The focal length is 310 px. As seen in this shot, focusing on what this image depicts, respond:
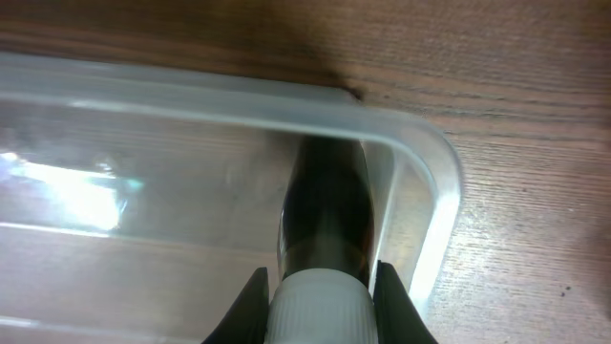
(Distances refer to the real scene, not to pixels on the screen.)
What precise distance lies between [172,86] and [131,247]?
0.402 feet

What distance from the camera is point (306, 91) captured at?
16.4 centimetres

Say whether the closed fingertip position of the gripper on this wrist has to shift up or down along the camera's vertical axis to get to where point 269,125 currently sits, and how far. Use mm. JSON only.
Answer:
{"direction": "up", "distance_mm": 60}

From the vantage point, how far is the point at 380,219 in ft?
0.626

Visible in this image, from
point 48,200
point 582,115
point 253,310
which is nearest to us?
point 253,310

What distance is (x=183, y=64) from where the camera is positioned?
0.539 ft

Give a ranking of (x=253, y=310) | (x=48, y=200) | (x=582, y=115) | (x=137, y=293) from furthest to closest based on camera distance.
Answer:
(x=137, y=293) > (x=48, y=200) > (x=582, y=115) > (x=253, y=310)

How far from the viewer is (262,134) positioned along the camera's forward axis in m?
0.174

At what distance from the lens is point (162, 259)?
0.219 m

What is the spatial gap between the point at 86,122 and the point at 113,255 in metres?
0.099

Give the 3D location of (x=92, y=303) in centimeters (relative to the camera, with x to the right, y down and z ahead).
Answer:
(-16.7, 10.5, 24.3)

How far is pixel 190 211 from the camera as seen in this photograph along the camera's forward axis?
0.654 feet

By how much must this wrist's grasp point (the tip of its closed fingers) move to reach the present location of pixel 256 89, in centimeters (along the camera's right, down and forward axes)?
(-2.4, -7.8, 7.0)

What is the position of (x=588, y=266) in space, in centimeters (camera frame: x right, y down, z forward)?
(18.6, 6.2, 19.9)

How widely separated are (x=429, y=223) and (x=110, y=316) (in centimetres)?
25.5

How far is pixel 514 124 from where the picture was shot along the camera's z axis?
167 mm

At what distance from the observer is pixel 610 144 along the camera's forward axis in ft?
0.552

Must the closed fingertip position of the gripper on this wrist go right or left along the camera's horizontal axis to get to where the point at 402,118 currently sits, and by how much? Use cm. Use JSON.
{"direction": "right", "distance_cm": 5.4}

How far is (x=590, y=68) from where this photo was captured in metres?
0.153

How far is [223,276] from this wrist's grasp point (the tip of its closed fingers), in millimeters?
146

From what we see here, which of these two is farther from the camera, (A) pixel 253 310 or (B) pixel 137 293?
(B) pixel 137 293

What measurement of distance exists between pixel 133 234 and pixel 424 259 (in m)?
0.197

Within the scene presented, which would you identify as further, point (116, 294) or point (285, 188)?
point (116, 294)

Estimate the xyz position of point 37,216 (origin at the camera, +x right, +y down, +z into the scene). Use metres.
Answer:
(-0.181, 0.031, 0.210)

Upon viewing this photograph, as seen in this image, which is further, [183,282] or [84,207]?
[183,282]

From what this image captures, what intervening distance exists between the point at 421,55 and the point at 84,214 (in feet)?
0.753

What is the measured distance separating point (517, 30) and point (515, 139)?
0.056m
